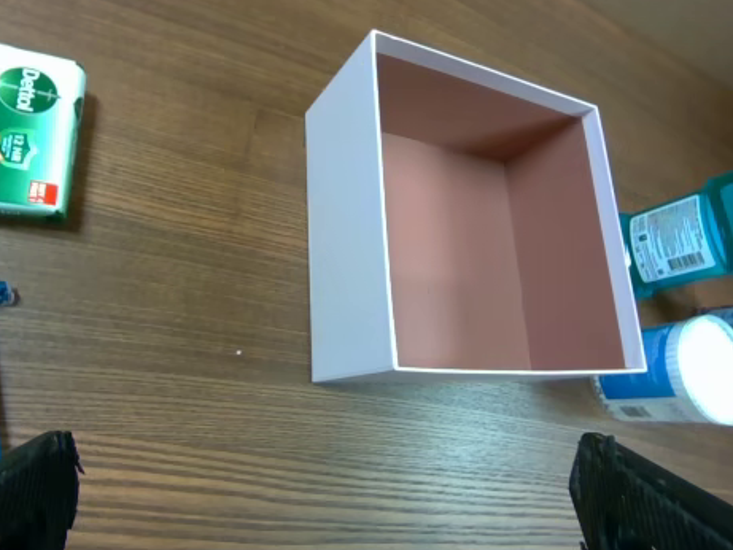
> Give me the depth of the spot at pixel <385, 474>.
It's 32.6 centimeters away.
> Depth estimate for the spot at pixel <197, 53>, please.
Depth: 33.4 centimeters.
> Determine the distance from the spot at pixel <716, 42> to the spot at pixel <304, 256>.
Around 63.3 centimeters, point to point.
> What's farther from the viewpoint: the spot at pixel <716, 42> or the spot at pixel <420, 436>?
I think the spot at pixel <716, 42>.
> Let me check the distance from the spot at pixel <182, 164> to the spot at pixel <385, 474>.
Straight line: 23.1 centimeters.
